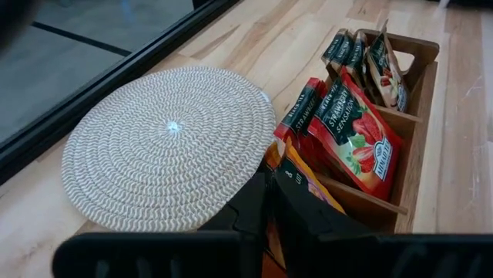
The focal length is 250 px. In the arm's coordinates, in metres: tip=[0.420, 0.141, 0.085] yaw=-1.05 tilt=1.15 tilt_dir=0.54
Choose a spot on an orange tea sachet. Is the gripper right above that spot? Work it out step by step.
Orange tea sachet: pixel (309, 181)
Going straight down, the gripper lands at: (267, 253)
Offset right in the picture ≈ 0.021 m
Offset up in the picture ≈ 0.014 m
Picture right, in the arm's axes = (cos(yaw), sin(yaw)) = (cos(-1.05), sin(-1.05)) = (0.498, -0.867)
Picture up, in the arm's axes = (-sin(yaw), cos(yaw)) = (0.867, 0.498)
Move = offset right · picture right + offset up · picture up = 0.021 · (0.498, -0.867) + 0.014 · (0.867, 0.498) = (0.023, -0.011) m
Goal = tip + move = (0.420, 0.141) + (0.023, -0.011) = (0.443, 0.130) m
Distance to move = √(0.023² + (-0.011)²) = 0.025 m
Lined up (within 0.02 m)? 0.025 ≥ 0.02, so no
